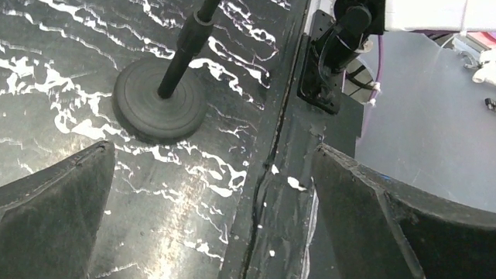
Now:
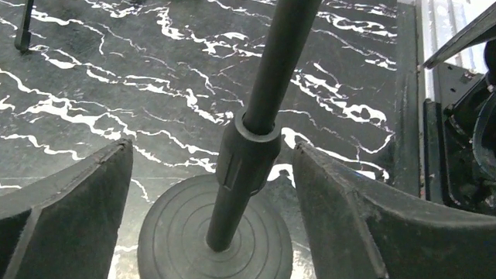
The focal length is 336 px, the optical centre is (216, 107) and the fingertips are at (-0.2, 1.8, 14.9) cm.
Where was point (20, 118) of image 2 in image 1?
[15, 0]
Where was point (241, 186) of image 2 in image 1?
[190, 49]
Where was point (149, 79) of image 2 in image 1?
out of view
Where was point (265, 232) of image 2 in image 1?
[191, 93]
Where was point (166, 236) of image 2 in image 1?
[132, 88]
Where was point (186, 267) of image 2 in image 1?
[145, 105]
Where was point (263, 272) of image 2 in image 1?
[189, 113]
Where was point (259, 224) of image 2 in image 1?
[189, 88]
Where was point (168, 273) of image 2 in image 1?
[134, 107]
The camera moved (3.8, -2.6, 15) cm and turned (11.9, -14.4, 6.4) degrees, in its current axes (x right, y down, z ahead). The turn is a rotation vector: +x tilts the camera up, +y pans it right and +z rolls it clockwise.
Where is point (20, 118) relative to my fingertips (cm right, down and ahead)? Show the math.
Match in image 1: (15, 0)
Lens distortion: small
With the camera's turn undone = (15, 0) rotated by (-11.9, 14.4, -6.4) degrees = (116, 96)
Disparity in x = 116 - 20 = 96 px
Pixels from centre = 116 - 216 = -100 px
Depth = (focal length * move right - pixels from centre * move ahead) / disparity = (336 * 3.8 - (-100) * 15) / 96 = (1276.8 - (-1500)) / 96 = 2776.8 / 96 = 28.9 cm
Right of the camera ~ -17.0 cm
Down from the camera ~ 0.9 cm
From the fingertips = (right, down, depth) - fingertips = (-17.0, 0.9, 28.9) - (-0.2, 1.8, 14.9) = (-16.8, -0.9, 14.0) cm
Would the fingertips close on that exact spot? no
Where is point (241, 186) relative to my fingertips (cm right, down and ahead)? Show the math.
Match in image 1: (190, 49)
Lens distortion: small
With the camera's turn undone = (190, 49) rotated by (-11.9, 14.4, -6.4) degrees = (273, 118)
Disparity in y = 118 - 186 = -68 px
Pixels from centre = 118 - 107 = 11 px
Depth = (focal length * move down - pixels from centre * move ahead) / disparity = (336 * (-2.6) - 11 * 15) / (-68) = (-873.6 - 165) / (-68) = -1038.6 / (-68) = 15.3 cm
Right of the camera = (x - centre x) * depth / focal length = (241 - 216) * 15.3 / 336 = 1.1 cm
Down from the camera = (y - centre y) * depth / focal length = (186 - 107) * 15.3 / 336 = 3.6 cm
From the fingertips = (right, down, depth) - fingertips = (1.1, 3.6, 15.3) - (-0.2, 1.8, 14.9) = (1.3, 1.8, 0.4) cm
Would the fingertips close on that exact spot? maybe
